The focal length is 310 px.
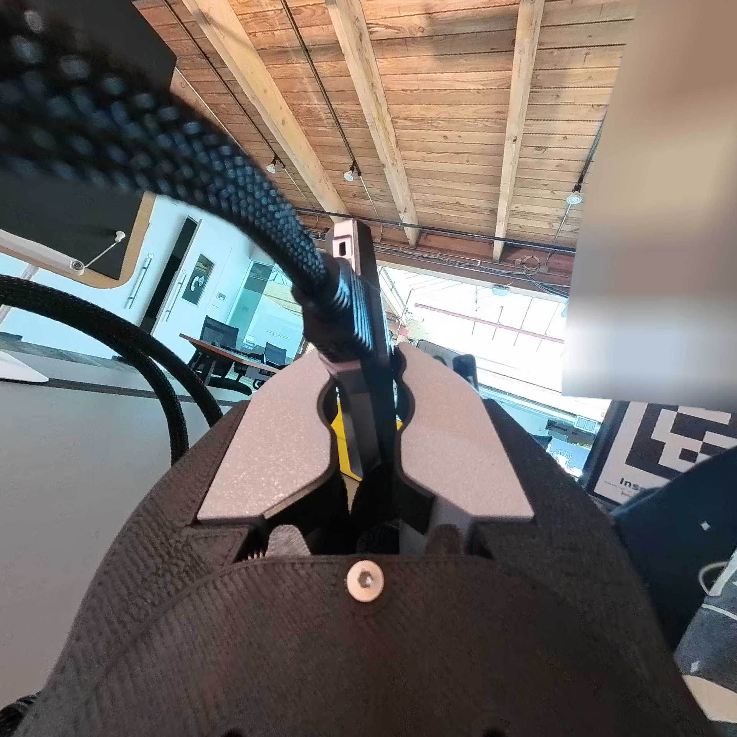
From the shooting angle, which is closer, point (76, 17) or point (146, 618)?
point (146, 618)

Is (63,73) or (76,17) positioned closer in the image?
(63,73)

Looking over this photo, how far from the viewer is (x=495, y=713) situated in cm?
3.7

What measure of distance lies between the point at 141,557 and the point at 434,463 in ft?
0.20

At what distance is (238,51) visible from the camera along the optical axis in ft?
9.06

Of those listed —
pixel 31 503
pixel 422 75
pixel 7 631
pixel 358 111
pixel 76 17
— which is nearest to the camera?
pixel 7 631

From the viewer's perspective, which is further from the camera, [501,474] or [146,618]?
[501,474]

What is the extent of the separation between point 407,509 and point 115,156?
0.265 ft

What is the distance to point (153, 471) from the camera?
0.29 metres

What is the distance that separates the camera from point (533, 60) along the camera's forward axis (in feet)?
6.82

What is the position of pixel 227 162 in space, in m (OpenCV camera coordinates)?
(-0.022, -0.032, 0.048)

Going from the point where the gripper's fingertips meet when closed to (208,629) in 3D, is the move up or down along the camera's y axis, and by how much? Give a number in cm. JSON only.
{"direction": "down", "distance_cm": 4.7}

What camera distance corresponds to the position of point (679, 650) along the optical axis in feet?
0.66

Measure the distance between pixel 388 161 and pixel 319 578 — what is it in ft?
12.80

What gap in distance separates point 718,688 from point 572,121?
11.406 ft

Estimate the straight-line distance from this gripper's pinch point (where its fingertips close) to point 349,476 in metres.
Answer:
0.39

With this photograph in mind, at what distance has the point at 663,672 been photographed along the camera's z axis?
43mm

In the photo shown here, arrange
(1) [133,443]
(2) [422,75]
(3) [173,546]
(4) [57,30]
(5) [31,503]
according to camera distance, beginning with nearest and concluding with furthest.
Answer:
(4) [57,30], (3) [173,546], (5) [31,503], (1) [133,443], (2) [422,75]

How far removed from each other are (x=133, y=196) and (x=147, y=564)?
2.072 feet

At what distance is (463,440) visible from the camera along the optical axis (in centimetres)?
8.0

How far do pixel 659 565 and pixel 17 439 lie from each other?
0.53 metres

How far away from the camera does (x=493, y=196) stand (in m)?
3.56

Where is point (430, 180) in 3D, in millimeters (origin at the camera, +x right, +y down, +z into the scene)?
(739, -2240, 3685)

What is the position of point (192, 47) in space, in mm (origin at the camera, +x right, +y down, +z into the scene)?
(-1767, -3220, 3104)

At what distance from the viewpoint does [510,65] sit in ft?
7.43

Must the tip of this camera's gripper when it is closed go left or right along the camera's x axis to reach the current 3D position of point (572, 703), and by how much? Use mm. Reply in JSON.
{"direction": "right", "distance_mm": 26}

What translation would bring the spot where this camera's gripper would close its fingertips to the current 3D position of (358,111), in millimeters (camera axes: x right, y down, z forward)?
(-98, -2587, 2976)
